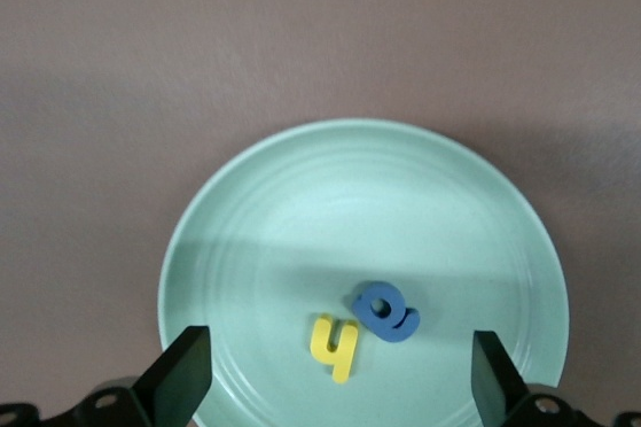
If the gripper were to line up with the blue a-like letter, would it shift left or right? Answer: Right
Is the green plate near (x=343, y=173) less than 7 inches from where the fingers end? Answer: Yes
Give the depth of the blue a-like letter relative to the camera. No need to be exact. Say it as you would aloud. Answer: Nine inches
